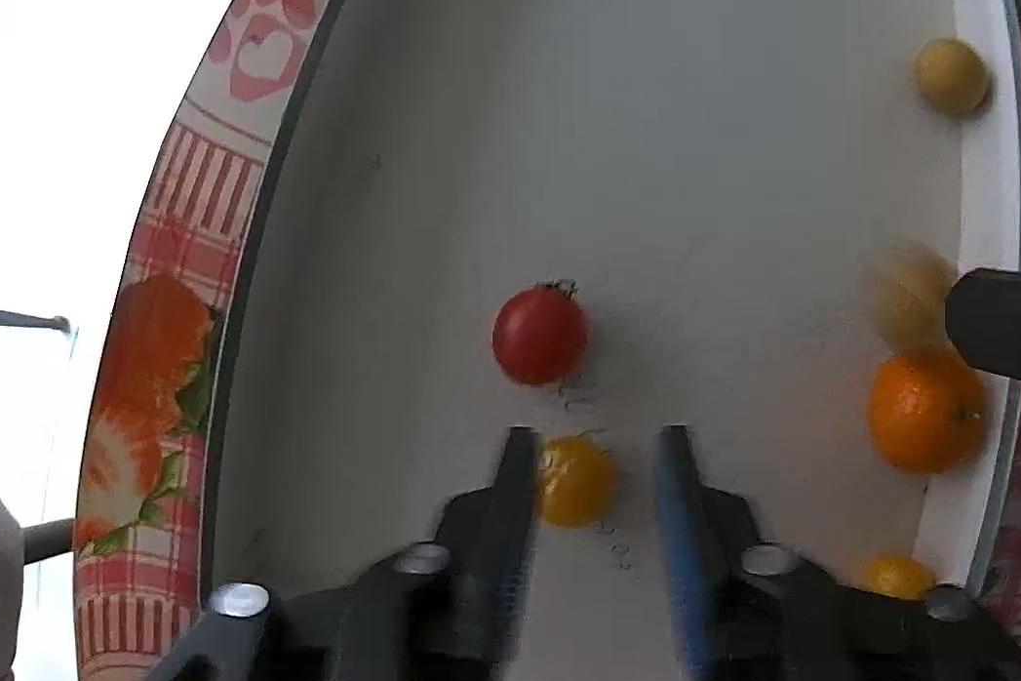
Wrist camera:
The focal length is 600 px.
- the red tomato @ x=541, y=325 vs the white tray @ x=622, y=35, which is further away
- The white tray
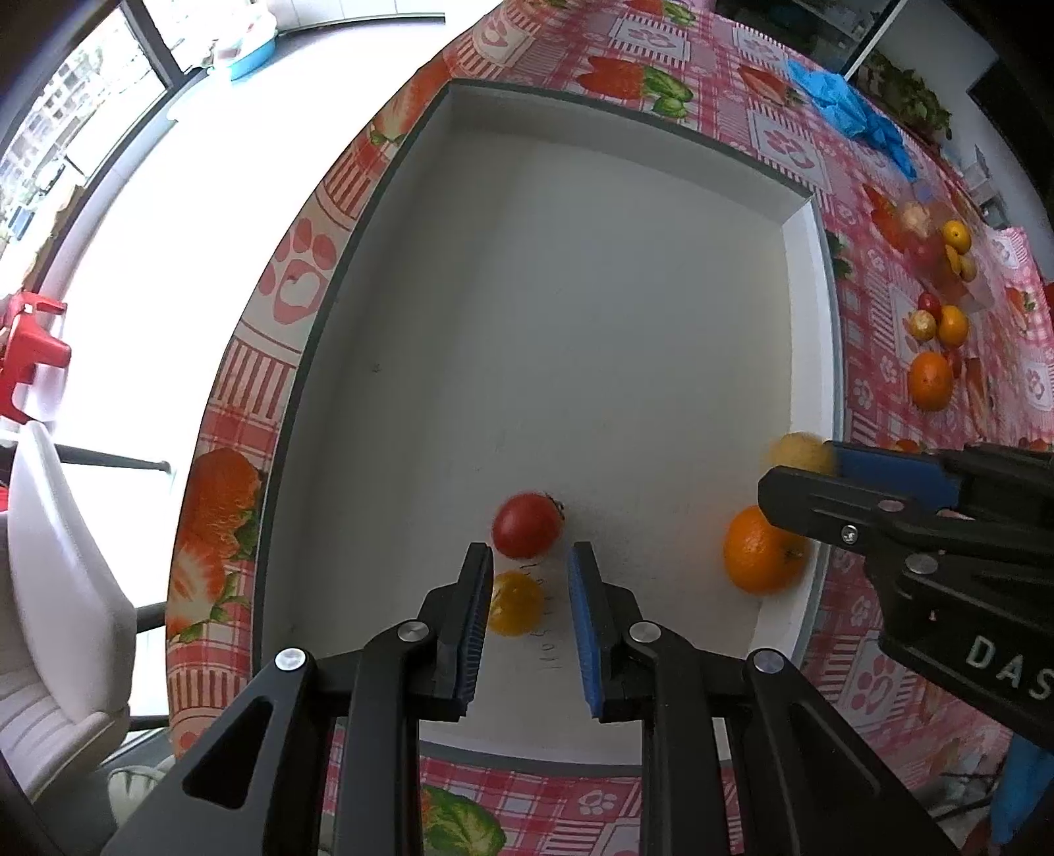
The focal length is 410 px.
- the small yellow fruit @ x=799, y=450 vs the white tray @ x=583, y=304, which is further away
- The white tray
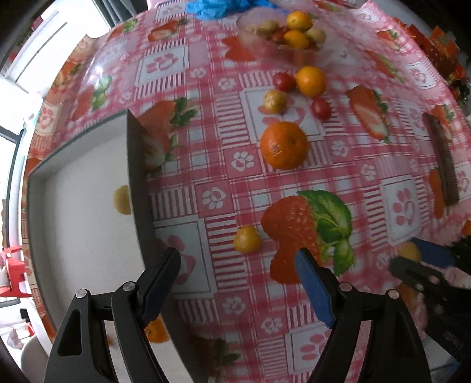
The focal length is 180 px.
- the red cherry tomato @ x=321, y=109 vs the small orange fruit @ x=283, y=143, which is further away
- The red cherry tomato
